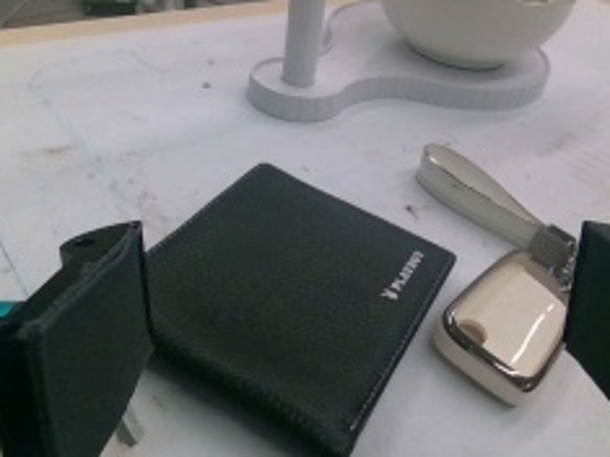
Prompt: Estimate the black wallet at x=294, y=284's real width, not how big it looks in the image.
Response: 9.7 centimetres

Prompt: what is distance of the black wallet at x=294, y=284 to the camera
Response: 20.7 centimetres

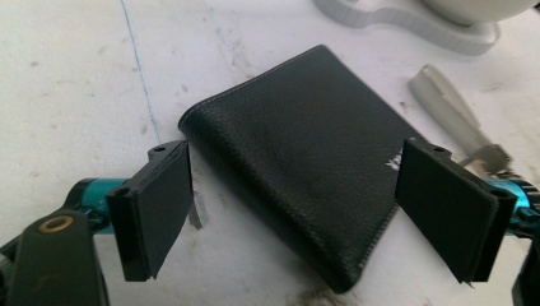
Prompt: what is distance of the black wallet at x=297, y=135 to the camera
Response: 13.6 centimetres

